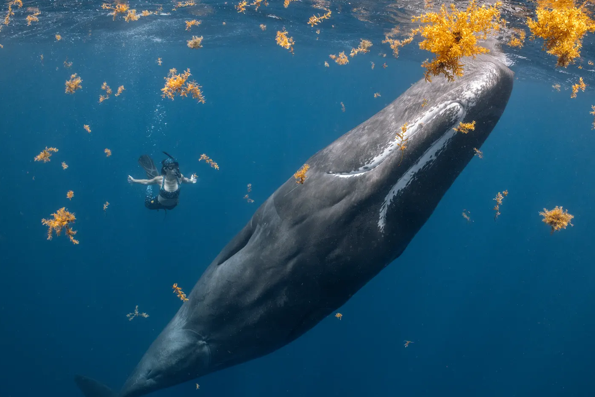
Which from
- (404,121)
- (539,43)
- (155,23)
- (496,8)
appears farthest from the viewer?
(155,23)

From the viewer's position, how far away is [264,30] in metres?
27.9

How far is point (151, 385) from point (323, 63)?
47.4 metres

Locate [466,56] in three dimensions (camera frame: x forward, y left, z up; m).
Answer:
(4.43, -2.07, 1.73)

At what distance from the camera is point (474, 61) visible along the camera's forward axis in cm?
442

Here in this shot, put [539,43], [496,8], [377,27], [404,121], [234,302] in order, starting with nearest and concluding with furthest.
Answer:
[404,121]
[234,302]
[496,8]
[539,43]
[377,27]

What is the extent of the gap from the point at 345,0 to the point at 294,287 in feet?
50.5

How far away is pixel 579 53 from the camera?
1637 centimetres

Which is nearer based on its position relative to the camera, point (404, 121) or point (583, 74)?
point (404, 121)

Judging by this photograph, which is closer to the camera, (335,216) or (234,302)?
(335,216)

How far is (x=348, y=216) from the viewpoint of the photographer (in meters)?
4.03

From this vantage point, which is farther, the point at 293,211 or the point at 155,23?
the point at 155,23

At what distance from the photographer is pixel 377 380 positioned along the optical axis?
81.4 ft

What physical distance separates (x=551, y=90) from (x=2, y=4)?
4111 cm

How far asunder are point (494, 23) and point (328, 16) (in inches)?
401

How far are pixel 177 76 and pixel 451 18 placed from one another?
5.36 m

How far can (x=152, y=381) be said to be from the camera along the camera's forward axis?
691 centimetres

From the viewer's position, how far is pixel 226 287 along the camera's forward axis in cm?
540

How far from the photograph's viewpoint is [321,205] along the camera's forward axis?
435 cm

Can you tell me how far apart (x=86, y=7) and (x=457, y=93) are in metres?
23.0

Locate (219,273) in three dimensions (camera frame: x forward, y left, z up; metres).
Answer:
(5.67, 1.11, -1.10)

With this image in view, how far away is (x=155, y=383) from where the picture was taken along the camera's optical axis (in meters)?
6.92

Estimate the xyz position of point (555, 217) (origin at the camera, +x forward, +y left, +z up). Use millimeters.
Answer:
(6005, -4455, -321)
